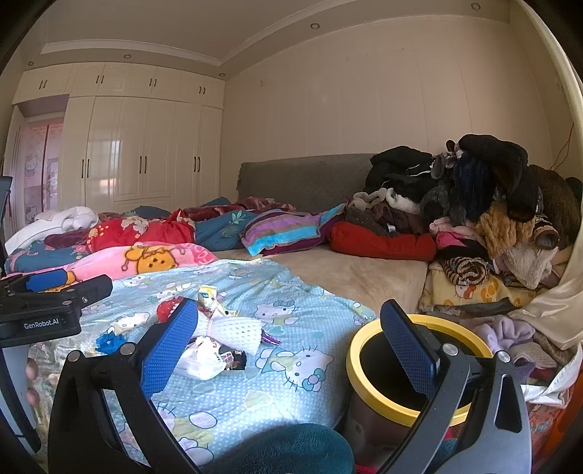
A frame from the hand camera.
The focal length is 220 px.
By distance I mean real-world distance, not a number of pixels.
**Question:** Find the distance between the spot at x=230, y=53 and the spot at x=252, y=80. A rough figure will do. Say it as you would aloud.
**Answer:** Fifty-six centimetres.

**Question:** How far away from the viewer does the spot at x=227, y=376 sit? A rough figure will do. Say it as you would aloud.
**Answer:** Twenty-eight centimetres.

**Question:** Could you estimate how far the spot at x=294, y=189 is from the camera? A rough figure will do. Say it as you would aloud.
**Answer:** Two hundred centimetres.

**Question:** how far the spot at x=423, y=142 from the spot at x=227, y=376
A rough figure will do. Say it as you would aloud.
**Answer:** One hundred eighty-eight centimetres.

